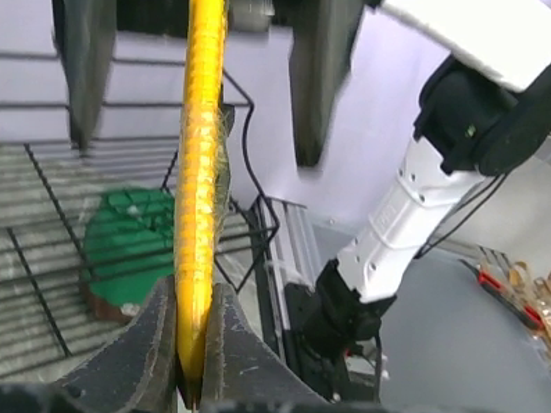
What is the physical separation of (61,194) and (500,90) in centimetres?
54.3

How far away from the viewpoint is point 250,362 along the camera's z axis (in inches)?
3.47

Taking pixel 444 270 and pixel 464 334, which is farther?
pixel 444 270

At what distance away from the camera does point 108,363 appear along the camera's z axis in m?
0.085

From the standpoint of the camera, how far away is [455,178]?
1.634 feet

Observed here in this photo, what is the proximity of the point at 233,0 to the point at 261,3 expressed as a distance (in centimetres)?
1.0

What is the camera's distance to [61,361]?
53.9cm

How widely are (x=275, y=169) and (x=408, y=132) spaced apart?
217 mm

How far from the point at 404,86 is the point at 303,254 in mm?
293

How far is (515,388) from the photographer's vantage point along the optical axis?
0.865m

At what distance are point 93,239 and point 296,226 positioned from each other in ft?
1.383

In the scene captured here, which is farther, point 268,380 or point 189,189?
point 189,189

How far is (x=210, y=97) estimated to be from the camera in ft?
0.448

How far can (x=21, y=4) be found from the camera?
66.1 centimetres

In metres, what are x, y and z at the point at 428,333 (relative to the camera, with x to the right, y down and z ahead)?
(0.236, 0.199, 0.865)

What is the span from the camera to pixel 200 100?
13.6 cm

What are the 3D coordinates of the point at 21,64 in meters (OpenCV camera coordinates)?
(-0.343, -0.193, 0.710)

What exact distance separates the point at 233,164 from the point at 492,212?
554mm

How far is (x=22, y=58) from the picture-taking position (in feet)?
2.314

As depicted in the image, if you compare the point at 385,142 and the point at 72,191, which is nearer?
the point at 72,191

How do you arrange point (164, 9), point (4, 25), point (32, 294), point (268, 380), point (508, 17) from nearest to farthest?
point (268, 380), point (164, 9), point (508, 17), point (32, 294), point (4, 25)

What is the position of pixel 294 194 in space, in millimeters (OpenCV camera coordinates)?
(31, -19, 940)

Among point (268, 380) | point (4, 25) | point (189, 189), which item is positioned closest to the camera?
point (268, 380)
